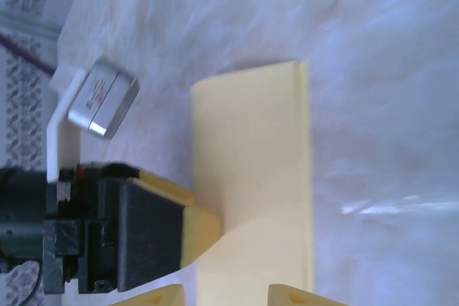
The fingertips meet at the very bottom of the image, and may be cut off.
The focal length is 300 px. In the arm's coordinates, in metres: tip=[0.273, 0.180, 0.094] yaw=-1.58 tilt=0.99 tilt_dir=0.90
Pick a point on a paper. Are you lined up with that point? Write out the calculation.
Paper: pixel (255, 152)
Spot straight below the gripper: (358, 265)
Error right in the picture: about -0.068 m
Error up in the picture: about 0.068 m
Picture right, in the arm's axes = (cos(yaw), sin(yaw)) = (cos(-1.58), sin(-1.58)) = (-0.009, -1.000)
Picture up, in the arm's axes = (-sin(yaw), cos(yaw)) = (1.000, -0.009)
Move = error right * picture right + error up * picture up = -0.068 * (-0.009, -1.000) + 0.068 * (1.000, -0.009) = (0.069, 0.067) m
Goal = tip + move = (0.273, 0.180) + (0.069, 0.067) = (0.342, 0.247) m
Distance to move = sqrt(0.069^2 + 0.067^2) = 0.096 m
Lined up (within 0.02 m)? 0.096 >= 0.02, so no
